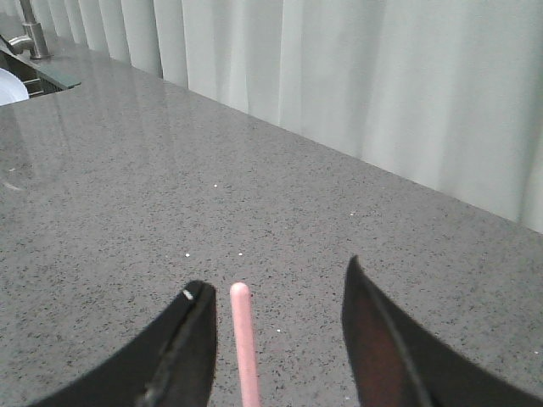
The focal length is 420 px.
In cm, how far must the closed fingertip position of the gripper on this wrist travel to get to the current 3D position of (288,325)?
31.3

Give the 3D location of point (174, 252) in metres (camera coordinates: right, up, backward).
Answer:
(-0.113, -0.070, -0.501)

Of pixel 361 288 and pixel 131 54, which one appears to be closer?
pixel 361 288

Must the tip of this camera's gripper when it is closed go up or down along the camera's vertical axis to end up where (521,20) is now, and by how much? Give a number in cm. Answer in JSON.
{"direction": "up", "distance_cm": 22.4}

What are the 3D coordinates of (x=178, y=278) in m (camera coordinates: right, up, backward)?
(-0.100, -0.094, -0.465)

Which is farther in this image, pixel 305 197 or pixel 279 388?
pixel 305 197

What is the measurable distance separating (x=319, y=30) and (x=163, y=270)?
433 mm

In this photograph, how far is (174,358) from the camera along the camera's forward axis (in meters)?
0.078

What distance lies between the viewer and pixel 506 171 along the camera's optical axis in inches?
21.63

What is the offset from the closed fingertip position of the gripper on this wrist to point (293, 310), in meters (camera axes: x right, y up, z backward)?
(0.023, -0.088, -0.312)

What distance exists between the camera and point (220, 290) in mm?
451

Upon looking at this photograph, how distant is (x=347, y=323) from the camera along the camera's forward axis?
10.8cm

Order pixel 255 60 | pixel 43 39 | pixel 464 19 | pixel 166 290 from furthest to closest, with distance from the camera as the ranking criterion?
pixel 43 39, pixel 255 60, pixel 464 19, pixel 166 290

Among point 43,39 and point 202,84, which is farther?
point 43,39

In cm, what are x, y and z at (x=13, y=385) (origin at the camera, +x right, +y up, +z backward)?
(-21.7, -16.2, -35.6)

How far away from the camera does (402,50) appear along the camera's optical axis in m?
0.590

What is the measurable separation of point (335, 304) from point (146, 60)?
87.6 cm

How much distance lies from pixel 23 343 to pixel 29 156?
404mm

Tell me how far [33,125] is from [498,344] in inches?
32.36

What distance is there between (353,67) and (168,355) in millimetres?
628

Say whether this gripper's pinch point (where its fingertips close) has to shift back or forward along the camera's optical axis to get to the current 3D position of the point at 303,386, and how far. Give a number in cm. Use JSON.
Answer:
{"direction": "forward", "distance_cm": 24.3}

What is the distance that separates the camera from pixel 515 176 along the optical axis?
1.787 ft

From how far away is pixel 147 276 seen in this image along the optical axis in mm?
466

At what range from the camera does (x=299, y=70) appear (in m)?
0.717

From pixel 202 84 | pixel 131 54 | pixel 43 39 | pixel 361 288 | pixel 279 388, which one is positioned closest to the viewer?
pixel 361 288

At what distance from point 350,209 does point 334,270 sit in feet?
0.415

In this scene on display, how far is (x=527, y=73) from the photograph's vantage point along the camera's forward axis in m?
0.483
